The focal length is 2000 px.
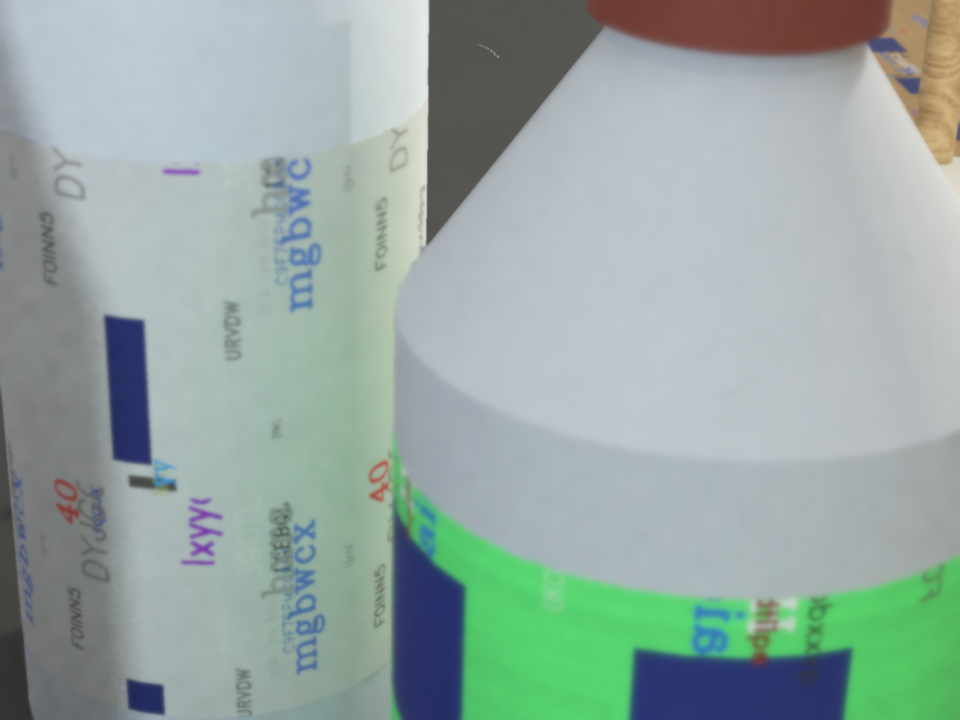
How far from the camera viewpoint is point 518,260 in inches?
7.62

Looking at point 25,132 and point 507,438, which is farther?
point 25,132

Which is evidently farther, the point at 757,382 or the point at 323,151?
the point at 323,151

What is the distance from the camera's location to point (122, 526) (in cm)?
28.0

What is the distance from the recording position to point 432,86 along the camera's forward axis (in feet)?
2.000

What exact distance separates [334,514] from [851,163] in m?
0.119

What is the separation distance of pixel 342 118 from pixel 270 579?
0.223ft

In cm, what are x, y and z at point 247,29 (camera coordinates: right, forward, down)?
(-2.9, 24.9, -4.1)

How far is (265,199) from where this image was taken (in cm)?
25.9

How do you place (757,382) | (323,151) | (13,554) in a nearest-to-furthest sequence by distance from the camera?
(757,382) → (323,151) → (13,554)

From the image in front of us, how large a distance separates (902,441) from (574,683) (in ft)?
0.131

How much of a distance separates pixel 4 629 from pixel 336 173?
0.120 m

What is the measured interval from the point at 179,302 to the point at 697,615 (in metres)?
0.101

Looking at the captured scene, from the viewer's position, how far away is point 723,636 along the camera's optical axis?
19.0 cm

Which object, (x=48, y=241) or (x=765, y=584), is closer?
(x=765, y=584)

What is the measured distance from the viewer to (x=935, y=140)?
1.330 m

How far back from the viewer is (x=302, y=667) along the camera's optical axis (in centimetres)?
29.3

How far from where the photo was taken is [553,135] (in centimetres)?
19.7

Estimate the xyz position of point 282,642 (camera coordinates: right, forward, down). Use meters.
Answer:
(-0.029, 0.290, 0.041)

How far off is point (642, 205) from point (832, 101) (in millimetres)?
21

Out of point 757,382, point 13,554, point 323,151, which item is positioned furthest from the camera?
point 13,554

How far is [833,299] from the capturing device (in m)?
0.185

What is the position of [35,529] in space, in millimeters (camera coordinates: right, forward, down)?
(-65, 292, 25)
